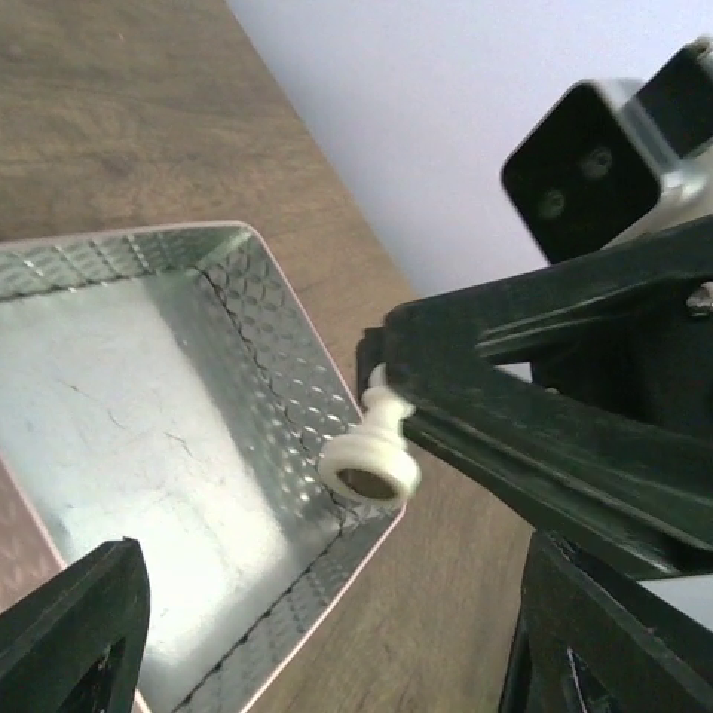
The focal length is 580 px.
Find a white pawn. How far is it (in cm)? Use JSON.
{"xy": [367, 464], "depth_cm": 8.8}
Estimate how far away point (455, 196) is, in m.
0.546
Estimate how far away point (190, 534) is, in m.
0.252
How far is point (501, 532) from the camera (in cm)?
47.1
